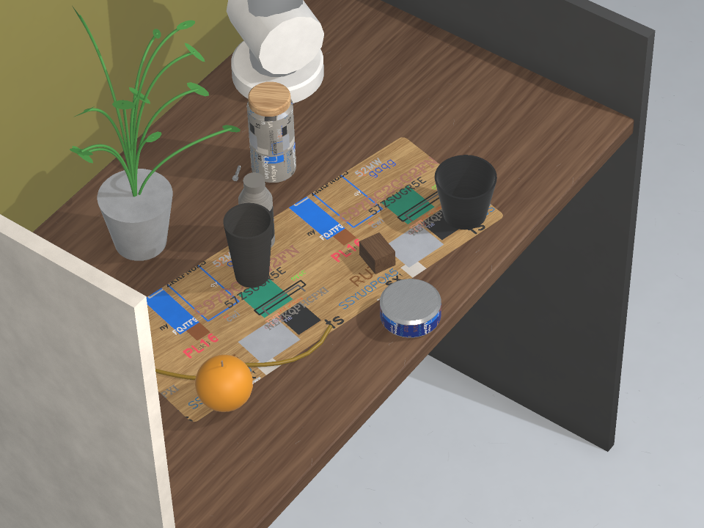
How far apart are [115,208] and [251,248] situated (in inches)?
8.09

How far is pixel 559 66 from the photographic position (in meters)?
3.59

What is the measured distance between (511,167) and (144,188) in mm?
547

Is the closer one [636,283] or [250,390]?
[250,390]

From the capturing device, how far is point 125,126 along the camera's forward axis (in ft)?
10.58

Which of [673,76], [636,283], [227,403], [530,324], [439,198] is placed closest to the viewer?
[227,403]

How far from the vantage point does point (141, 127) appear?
150.99 inches

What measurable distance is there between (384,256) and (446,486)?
0.86m

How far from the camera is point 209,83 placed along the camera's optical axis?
3.63m

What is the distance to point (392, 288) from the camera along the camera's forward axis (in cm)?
329.5

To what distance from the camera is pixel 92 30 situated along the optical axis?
359.2 centimetres

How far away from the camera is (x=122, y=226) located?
10.888ft

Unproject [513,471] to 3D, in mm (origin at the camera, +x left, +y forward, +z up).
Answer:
(-280, 4123, -359)

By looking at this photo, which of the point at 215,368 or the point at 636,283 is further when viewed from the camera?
the point at 636,283

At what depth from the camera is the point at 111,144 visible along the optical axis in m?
3.78

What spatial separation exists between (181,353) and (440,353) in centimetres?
108.3

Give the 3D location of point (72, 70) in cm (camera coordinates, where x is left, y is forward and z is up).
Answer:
(42.2, 359.7, 29.2)
